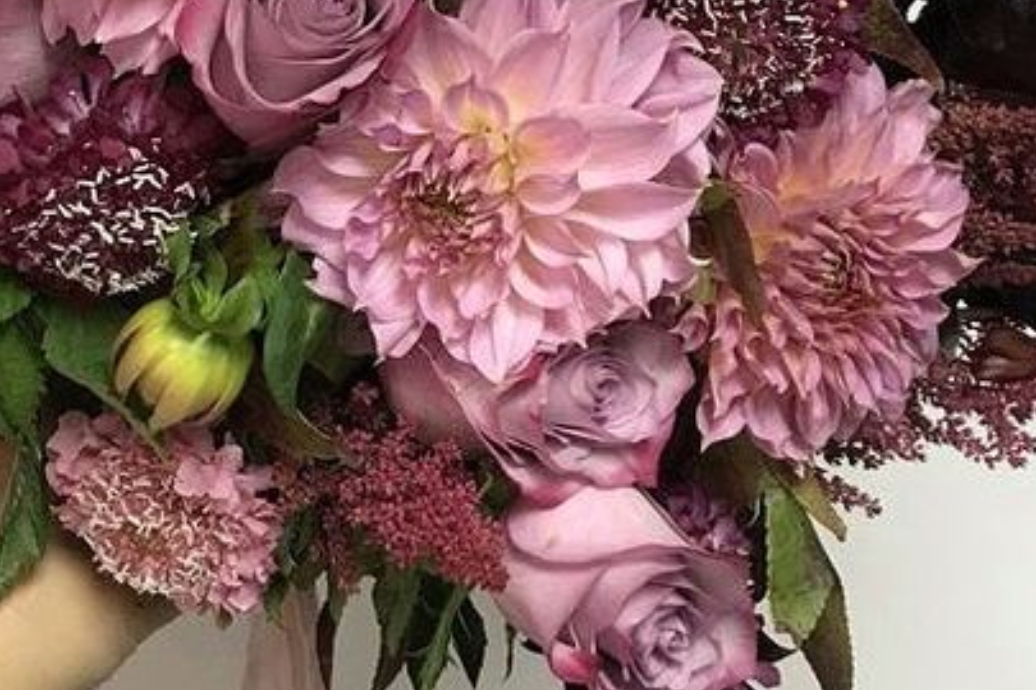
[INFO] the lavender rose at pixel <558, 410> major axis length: 0.07 meters.
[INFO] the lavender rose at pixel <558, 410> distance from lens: 0.73 meters.
